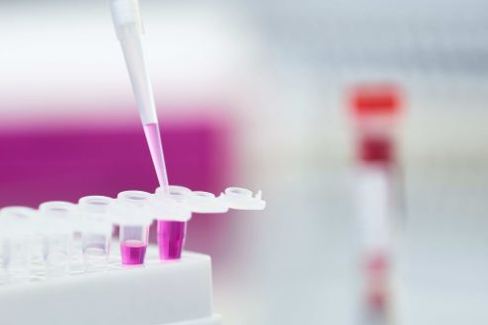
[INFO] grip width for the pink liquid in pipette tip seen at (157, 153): 0.3 centimetres
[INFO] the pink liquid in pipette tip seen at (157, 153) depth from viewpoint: 37.5 centimetres
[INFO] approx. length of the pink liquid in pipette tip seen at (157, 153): 1.6 centimetres
